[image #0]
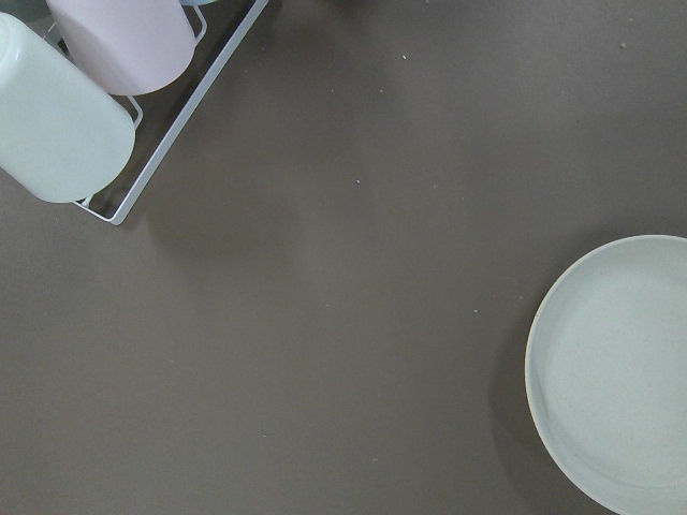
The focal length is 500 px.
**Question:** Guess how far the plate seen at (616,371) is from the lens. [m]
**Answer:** about 0.367 meters

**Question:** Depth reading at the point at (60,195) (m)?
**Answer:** about 0.283 meters

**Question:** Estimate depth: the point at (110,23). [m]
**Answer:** about 0.262 meters

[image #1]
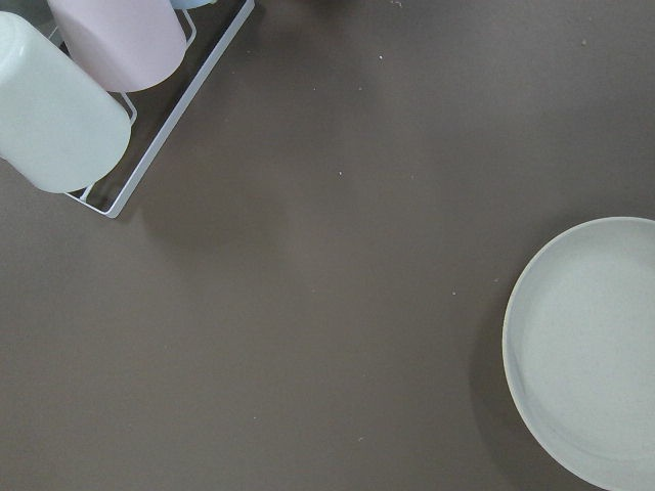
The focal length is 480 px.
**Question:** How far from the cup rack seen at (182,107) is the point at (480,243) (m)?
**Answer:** about 0.271 meters

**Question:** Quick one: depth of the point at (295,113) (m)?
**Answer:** about 0.403 meters

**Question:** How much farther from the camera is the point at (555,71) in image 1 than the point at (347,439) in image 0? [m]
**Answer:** 0.055 meters

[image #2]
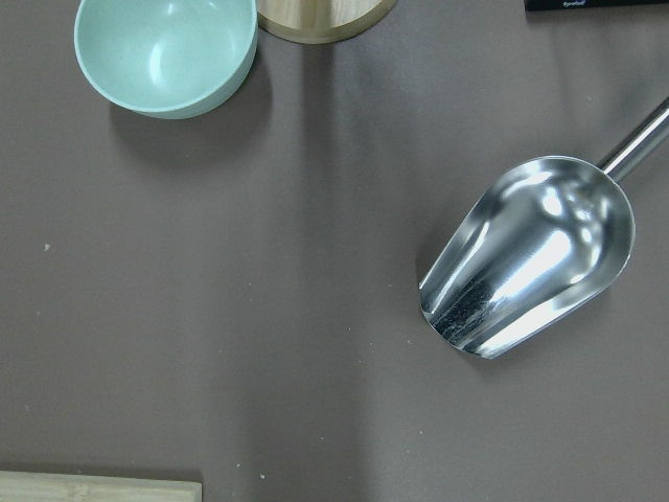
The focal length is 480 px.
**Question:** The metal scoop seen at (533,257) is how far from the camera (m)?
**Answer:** about 0.327 meters

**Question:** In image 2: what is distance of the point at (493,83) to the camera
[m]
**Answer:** about 0.371 meters

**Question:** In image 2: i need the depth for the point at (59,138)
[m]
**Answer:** about 0.401 meters

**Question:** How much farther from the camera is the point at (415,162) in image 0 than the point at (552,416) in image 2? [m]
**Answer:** 0.056 meters

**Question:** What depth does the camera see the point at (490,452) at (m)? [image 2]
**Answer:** about 0.335 meters

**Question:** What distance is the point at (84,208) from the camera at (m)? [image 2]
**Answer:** about 0.390 meters

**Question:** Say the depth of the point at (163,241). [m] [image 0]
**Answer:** about 0.380 meters

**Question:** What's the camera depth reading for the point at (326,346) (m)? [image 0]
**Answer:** about 0.370 meters

